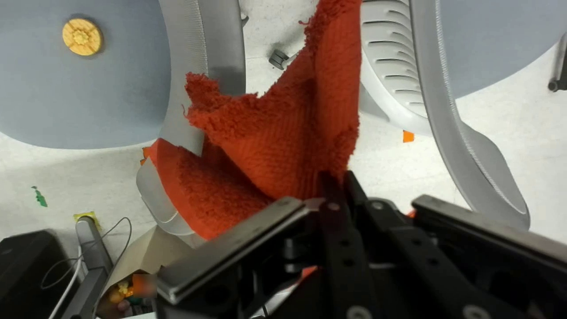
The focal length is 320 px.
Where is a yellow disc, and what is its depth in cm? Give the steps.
Location: (81, 32)
Endpoints: (82, 19), (82, 55)
Size in the image = 55 - 19 = 36 px
Actual size ≈ 7.1 cm
Distance from the camera = focal length × actual size / size in the image = 320 × 7.1 / 36 = 63.1 cm
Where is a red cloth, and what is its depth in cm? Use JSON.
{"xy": [282, 135], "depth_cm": 17.0}
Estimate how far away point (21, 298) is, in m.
1.111
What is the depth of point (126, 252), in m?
1.324
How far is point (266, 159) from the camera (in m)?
0.172
